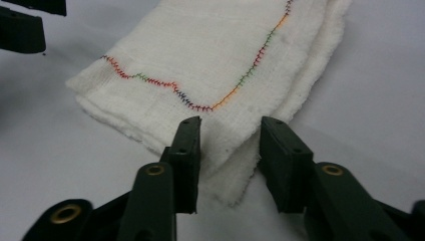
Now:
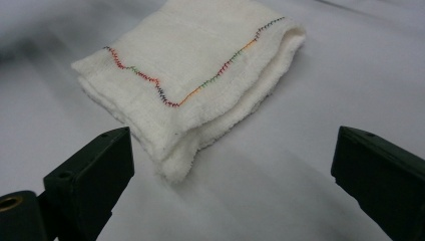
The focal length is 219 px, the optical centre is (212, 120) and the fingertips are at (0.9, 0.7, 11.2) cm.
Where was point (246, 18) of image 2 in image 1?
out of view
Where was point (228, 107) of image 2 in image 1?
[280, 98]
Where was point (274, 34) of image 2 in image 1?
[313, 1]
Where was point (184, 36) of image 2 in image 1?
[198, 27]
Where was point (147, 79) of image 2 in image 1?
[161, 85]
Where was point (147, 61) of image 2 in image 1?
[157, 65]
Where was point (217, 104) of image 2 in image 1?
[265, 99]
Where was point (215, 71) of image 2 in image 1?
[249, 62]
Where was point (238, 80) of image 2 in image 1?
[283, 64]
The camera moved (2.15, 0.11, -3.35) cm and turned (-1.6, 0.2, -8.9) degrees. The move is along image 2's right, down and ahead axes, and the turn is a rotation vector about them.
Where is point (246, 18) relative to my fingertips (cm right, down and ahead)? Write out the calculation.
In image 1: out of view, so can't triangulate
Depth by eye ≈ 17.1 cm
Right of the camera = (x - centre x) · depth / focal length = (246 - 212) · 17.1 / 219 = 2.7 cm
Down from the camera = (y - centre y) · depth / focal length = (18 - 120) · 17.1 / 219 = -8.0 cm
From the fingertips = (right, down, depth) - fingertips = (2.7, -8.0, 17.1) - (0.9, 0.7, 11.2) = (1.8, -8.7, 5.9) cm
Between the fingers? no
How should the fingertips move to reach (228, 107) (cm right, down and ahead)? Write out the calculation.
In image 1: (280, 98)
Lens distortion: small
Corrected for the turn = (280, 98) rotated by (1.6, -0.2, 8.9) degrees = (282, 103)
Disparity in x = 282 - 228 = 54 px
Pixels from centre = 282 - 212 = 70 px
Depth = (focal length · move right - pixels from centre · move ahead) / disparity = (219 · 2.15 - 70 · (-3.35)) / 54 = (470.85 - (-234.5)) / 54 = 705.35 / 54 = 13.1 cm
Right of the camera = (x - centre x) · depth / focal length = (228 - 212) · 13.1 / 219 = 1.0 cm
Down from the camera = (y - centre y) · depth / focal length = (107 - 120) · 13.1 / 219 = -0.8 cm
From the fingertips = (right, down, depth) - fingertips = (1.0, -0.8, 13.1) - (0.9, 0.7, 11.2) = (0.1, -1.5, 1.9) cm
Between the fingers? no
